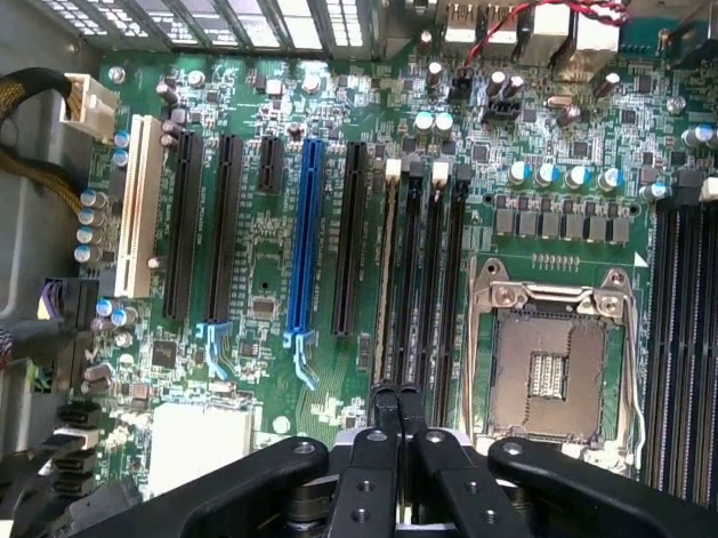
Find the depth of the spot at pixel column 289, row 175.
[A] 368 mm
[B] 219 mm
[B]

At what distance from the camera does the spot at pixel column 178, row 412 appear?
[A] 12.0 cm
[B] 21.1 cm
[B]

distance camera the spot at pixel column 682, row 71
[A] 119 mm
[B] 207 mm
[B]

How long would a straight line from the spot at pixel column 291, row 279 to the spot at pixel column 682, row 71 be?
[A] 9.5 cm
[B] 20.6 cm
[B]

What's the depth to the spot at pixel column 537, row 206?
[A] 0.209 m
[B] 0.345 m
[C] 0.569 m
[A]

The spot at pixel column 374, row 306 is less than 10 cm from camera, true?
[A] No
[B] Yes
[A]

